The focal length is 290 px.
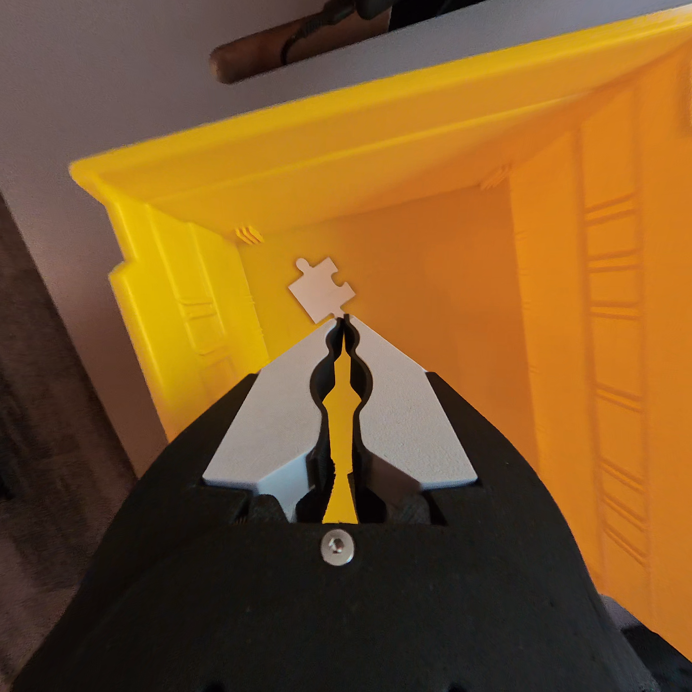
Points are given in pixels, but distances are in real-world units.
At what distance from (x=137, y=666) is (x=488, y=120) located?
0.176m

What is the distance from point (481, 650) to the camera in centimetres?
4.0

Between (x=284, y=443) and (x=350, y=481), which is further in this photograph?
(x=350, y=481)

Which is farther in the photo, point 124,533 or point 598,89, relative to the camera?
point 598,89

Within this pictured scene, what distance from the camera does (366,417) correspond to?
0.080 m

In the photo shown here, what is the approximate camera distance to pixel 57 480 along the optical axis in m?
1.019

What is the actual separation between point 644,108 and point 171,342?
0.205m

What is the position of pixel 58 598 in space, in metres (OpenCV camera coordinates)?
(-1.090, 0.957, 1.103)

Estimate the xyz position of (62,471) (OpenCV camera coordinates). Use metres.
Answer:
(-0.991, 0.439, 1.014)

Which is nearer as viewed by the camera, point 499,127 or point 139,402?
point 499,127

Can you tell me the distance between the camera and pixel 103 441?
39.29 inches

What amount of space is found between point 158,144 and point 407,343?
166 mm

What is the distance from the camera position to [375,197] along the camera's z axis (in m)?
0.169

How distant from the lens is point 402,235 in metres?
0.193

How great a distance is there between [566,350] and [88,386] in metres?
1.264

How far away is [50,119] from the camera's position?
0.585 feet

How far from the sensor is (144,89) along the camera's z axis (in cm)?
17.6
